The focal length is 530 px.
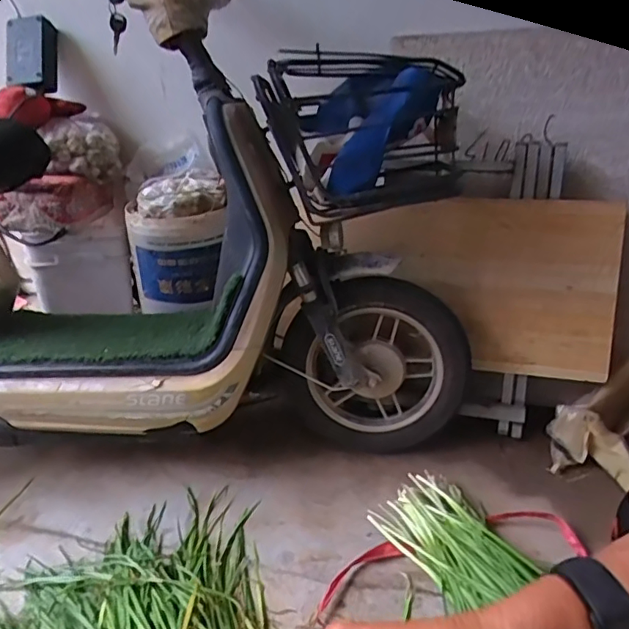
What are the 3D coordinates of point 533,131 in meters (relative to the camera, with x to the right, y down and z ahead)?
(0.432, -0.361, 1.044)

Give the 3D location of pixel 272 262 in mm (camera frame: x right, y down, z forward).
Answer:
(-70, -86, 872)

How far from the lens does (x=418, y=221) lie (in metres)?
1.035

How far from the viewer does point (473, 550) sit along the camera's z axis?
82.5 cm

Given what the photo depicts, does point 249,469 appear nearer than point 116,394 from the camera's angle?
No

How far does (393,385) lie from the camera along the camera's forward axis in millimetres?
1034

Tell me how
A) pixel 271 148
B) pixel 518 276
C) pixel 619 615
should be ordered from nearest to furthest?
pixel 619 615
pixel 271 148
pixel 518 276

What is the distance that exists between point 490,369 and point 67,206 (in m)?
0.967

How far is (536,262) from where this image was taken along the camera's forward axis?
103.7 centimetres

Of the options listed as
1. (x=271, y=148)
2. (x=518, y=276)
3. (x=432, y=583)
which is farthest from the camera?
(x=518, y=276)

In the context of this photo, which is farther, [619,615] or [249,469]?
[249,469]

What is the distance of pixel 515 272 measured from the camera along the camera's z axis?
3.417ft

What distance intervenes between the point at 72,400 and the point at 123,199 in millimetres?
628

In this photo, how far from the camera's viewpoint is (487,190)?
3.604ft

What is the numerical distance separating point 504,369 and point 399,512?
0.367 metres

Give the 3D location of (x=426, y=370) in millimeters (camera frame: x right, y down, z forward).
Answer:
(220, 111, 1041)

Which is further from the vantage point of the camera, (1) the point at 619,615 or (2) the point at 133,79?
(2) the point at 133,79

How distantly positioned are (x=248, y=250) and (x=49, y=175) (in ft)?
1.854

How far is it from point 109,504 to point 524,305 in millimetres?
883

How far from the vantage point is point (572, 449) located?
1024mm

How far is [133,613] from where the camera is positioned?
0.767m

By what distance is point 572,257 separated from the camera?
1022mm

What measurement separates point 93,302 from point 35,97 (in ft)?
1.537
